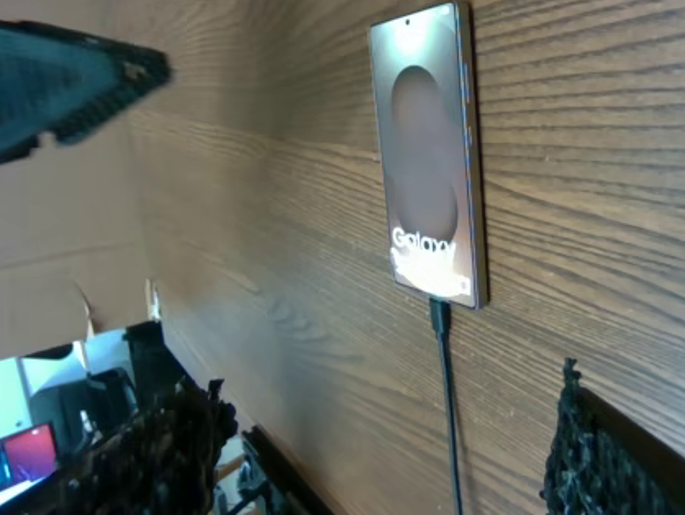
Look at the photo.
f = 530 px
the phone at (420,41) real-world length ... 15.9 cm
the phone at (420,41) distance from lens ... 28.4 cm
